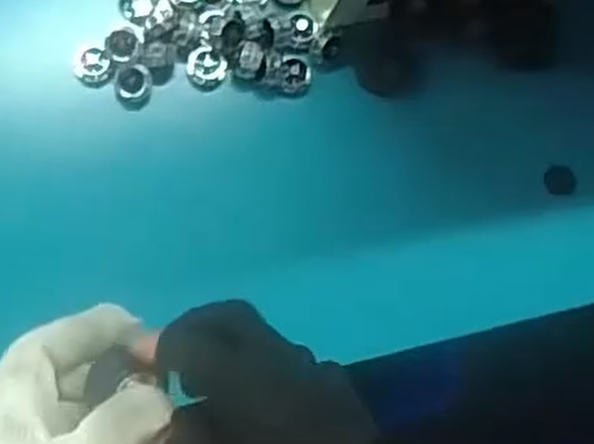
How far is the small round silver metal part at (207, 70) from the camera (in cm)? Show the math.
Edge pixels: (206, 44), (206, 91)
Real size ≈ 3.1 cm
Apparent size = 91 - 44 = 47 px
Focal length ≈ 810 px
Depth = focal length × real size / apparent size = 810 × 3.1 / 47 = 53.4 cm
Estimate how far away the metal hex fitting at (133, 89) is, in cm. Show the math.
Edge pixels: (133, 64), (133, 109)
Real size ≈ 3.0 cm
Apparent size = 109 - 64 = 45 px
Depth = focal length × real size / apparent size = 810 × 3.0 / 45 = 54.0 cm
